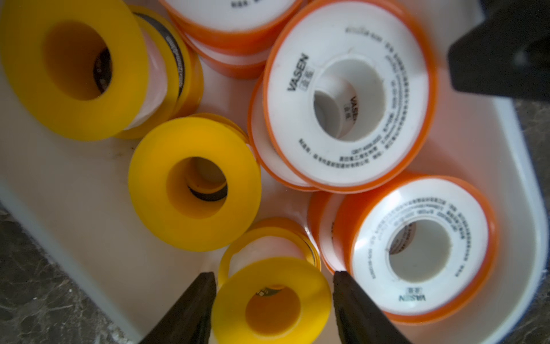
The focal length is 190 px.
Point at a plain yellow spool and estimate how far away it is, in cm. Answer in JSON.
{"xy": [306, 295], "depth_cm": 8.8}
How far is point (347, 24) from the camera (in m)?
0.073
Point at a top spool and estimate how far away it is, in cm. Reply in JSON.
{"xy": [356, 85], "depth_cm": 8.7}
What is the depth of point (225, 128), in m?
0.081
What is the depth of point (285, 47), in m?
0.072
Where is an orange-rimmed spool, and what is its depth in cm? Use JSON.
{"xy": [422, 297], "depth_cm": 9.5}
